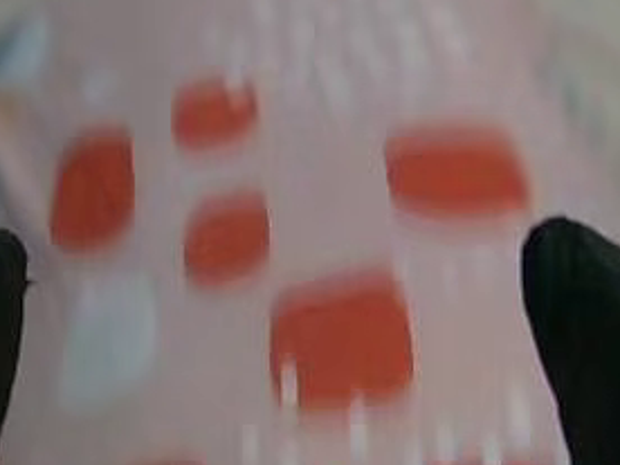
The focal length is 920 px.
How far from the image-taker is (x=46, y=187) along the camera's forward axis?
1.388ft

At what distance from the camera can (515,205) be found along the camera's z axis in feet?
1.22

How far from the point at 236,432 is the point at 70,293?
0.10 m

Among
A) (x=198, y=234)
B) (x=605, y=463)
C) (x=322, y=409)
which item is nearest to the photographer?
(x=605, y=463)

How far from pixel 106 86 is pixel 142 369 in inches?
6.85

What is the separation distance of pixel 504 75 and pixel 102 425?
240mm

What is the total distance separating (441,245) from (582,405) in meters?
0.26

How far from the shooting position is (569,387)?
104mm

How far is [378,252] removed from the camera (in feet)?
1.16

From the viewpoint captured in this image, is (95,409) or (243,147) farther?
(243,147)

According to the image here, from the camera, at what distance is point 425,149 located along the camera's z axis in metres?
0.39

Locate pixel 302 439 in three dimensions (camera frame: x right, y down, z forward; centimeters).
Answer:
(-0.3, 6.8, 31.2)

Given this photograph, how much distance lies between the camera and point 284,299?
34.6cm

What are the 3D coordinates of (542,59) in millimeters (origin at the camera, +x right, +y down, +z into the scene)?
(111, -84, 459)

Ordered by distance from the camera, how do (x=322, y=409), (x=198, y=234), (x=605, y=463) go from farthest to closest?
1. (x=198, y=234)
2. (x=322, y=409)
3. (x=605, y=463)

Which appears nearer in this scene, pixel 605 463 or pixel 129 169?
pixel 605 463

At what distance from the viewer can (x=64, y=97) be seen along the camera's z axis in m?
0.47

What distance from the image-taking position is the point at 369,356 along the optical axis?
0.33 meters

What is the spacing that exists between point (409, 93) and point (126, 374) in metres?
0.18

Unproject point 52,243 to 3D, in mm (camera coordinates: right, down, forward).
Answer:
(-114, 5, 397)

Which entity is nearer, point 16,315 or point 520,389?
point 16,315

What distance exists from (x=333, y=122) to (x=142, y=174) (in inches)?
3.44

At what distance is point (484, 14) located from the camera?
475 millimetres
